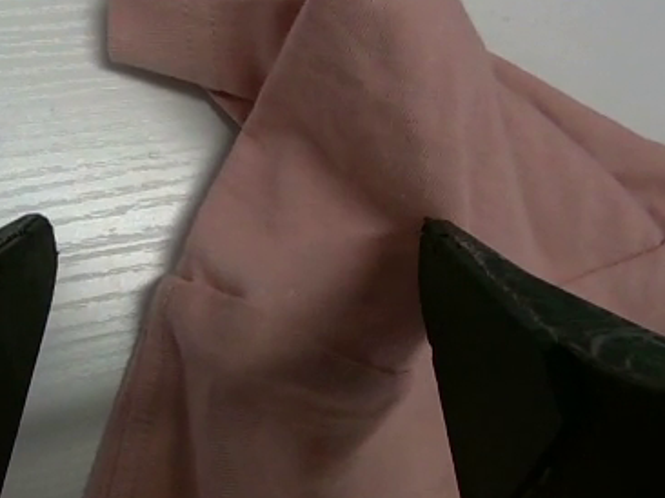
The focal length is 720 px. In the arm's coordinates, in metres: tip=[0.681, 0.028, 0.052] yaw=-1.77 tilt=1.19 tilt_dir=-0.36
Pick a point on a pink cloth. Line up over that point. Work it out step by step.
Pink cloth: at (275, 451)
Spot straight below the gripper: (217, 241)
Error right in the image ≈ 0.014 m
Error up in the image ≈ -0.045 m
Image right, in the arm's axes = (cos(yaw), sin(yaw)) = (cos(-1.77), sin(-1.77)) = (-0.198, -0.980)
Image up, in the arm's axes = (-sin(yaw), cos(yaw)) = (0.980, -0.198)
Move = error right × image right + error up × image up = 0.014 × (-0.198, -0.980) + (-0.045) × (0.980, -0.198) = (-0.047, -0.005) m
Target = tip + move = (0.681, 0.028) + (-0.047, -0.005) = (0.634, 0.023) m
Length of the move = √((-0.047)² + (-0.005)²) = 0.047 m
Lined up already (within 0.02 m)? 0.047 ≥ 0.02, so no
